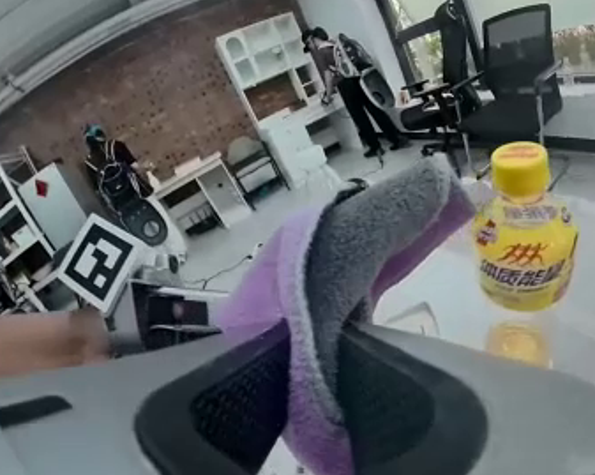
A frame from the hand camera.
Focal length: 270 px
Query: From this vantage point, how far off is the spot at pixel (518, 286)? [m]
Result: 0.14
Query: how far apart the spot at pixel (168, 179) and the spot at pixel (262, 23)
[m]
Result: 2.24
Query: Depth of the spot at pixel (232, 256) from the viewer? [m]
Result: 2.43
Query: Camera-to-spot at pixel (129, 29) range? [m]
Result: 2.27
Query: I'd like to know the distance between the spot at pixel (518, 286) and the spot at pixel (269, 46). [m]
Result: 3.51
